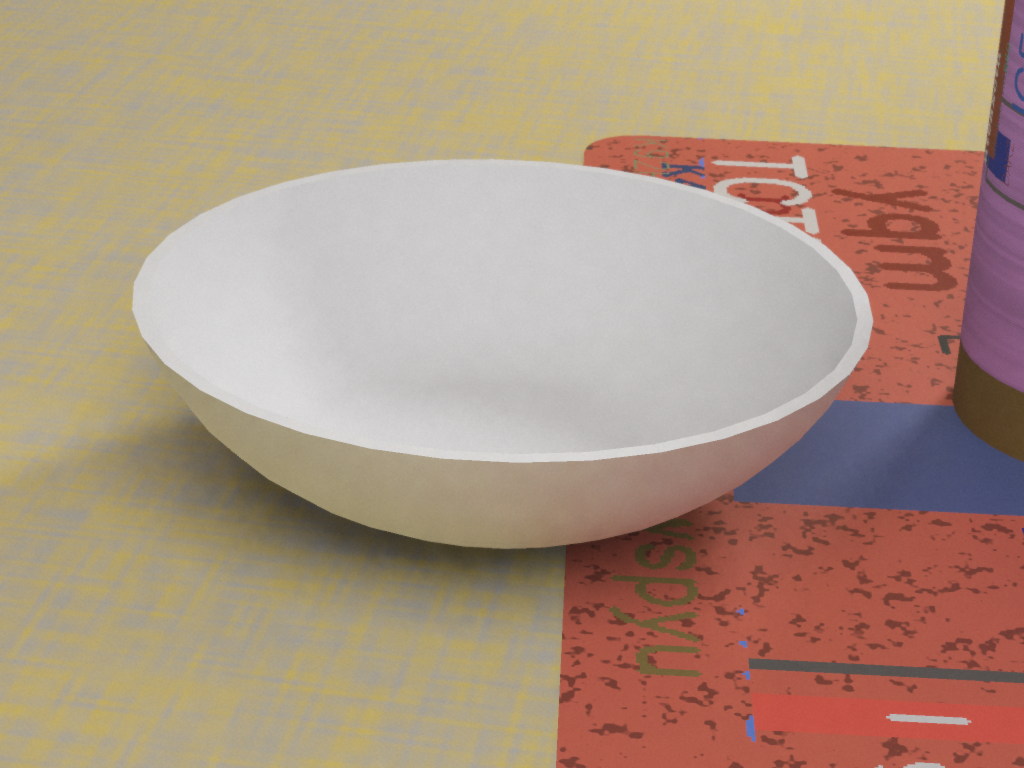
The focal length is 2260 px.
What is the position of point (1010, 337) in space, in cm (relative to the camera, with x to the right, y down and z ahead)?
(10.0, -0.9, 45.4)

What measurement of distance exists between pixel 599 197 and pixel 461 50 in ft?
0.691

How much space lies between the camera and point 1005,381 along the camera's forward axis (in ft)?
1.501

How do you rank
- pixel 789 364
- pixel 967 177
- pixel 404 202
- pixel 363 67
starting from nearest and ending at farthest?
pixel 789 364, pixel 404 202, pixel 967 177, pixel 363 67

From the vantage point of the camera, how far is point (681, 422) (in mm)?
460

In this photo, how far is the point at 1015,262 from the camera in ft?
1.469

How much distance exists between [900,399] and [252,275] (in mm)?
140

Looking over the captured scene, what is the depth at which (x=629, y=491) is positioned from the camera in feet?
1.257

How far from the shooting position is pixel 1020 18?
43.5cm

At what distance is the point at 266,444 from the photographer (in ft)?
1.274

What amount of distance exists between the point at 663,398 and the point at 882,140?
192mm

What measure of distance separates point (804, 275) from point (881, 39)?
27.8 centimetres

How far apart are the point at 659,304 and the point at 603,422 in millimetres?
36

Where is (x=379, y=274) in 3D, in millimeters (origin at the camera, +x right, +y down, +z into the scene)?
(-29, -24, 487)

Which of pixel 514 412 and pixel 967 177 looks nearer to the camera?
pixel 514 412

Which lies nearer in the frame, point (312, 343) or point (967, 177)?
point (312, 343)

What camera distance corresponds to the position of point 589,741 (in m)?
0.367

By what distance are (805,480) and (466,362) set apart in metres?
0.080

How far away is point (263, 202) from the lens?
474 millimetres

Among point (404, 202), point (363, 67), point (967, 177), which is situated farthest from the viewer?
point (363, 67)

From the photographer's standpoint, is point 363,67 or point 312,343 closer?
point 312,343

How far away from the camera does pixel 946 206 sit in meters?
0.587

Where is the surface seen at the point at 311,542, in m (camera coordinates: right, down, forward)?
(-0.037, 0.030, 0.422)
